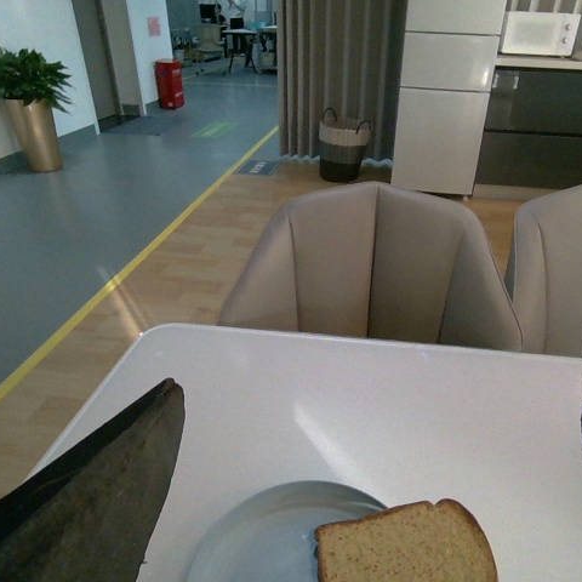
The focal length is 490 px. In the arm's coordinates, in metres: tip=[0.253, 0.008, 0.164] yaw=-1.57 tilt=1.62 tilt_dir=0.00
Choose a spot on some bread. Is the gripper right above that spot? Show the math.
Bread: at (404, 546)
Going straight down, the gripper lands: below the image
Offset right in the image ≈ 0.058 m
Offset up in the image ≈ 0.177 m
Image right, in the arm's axes = (cos(yaw), sin(yaw)) = (cos(-1.57), sin(-1.57)) = (0.001, -1.000)
Image up, in the arm's axes = (-sin(yaw), cos(yaw)) = (1.000, 0.001)
Move = offset right × image right + offset up × image up = 0.058 × (0.001, -1.000) + 0.177 × (1.000, 0.001) = (0.177, -0.058) m
New position = tip + move = (0.253, 0.008) + (0.177, -0.058) = (0.430, -0.050) m
Length of the move = √(0.177² + (-0.058)²) = 0.186 m
Lined up (within 0.02 m)? 0.186 ≥ 0.02, so no
